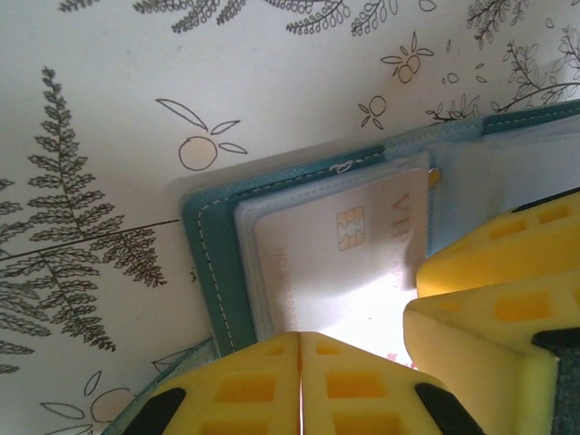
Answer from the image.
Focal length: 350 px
Is it more than 1 inch from the camera to pixel (33, 344)?
Answer:
yep
Give me the depth of pixel (75, 385). Report lengths in inches. Digits only.
Answer:
3.2
Is pixel (144, 202) further back in the scene than pixel (414, 169)?
Answer:
nope
Pixel (300, 218) is how far from the camera? Report lengths in inches. Digits only.
Answer:
3.4
What is the distance between the camera and pixel (265, 124)? Report lengths in inches. Digits only.
Answer:
3.4
Give me the range from the camera to pixel (429, 173). Report lengths in inches. Digits only.
Answer:
4.3
